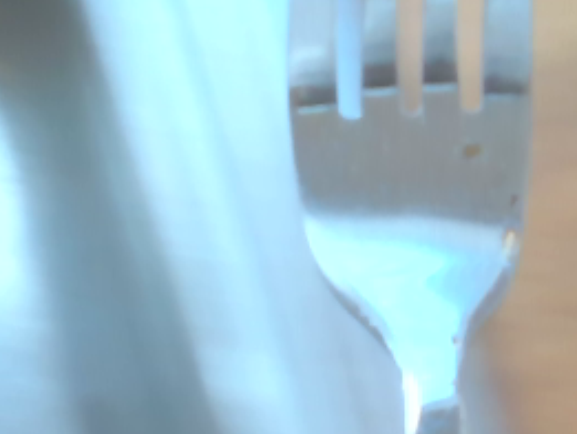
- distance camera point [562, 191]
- ~24.8cm.
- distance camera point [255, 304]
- ~23.3cm.
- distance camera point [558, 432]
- ~24.0cm.
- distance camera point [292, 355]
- ~23.1cm.
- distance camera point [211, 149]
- ~23.6cm.
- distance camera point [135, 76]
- ~24.1cm.
